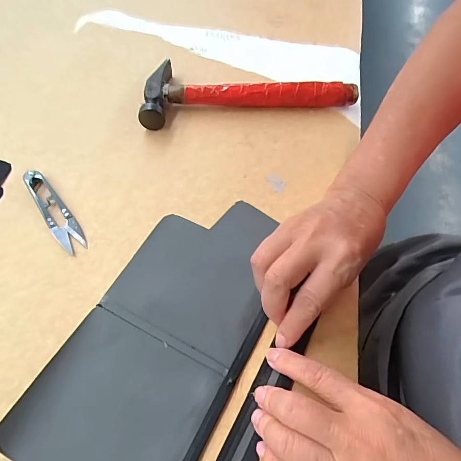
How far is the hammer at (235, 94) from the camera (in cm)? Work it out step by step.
Edge pixels: (138, 115), (358, 87)
Physical size parallel to the image plane ≈ 26.8 cm
Size in pixels = √((358 − 138)² + (115 − 87)²) = 222 px
Focal length ≈ 340 px
Depth = focal length × physical size ÷ size in pixels = 340 × 26.8 ÷ 222 = 41.0 cm
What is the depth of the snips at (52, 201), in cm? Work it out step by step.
Edge pixels: (25, 172), (74, 255)
Physical size parallel to the image plane ≈ 9.1 cm
Size in pixels = √((74 − 25)² + (255 − 172)²) = 96 px
Depth = focal length × physical size ÷ size in pixels = 340 × 9.1 ÷ 96 = 32.2 cm
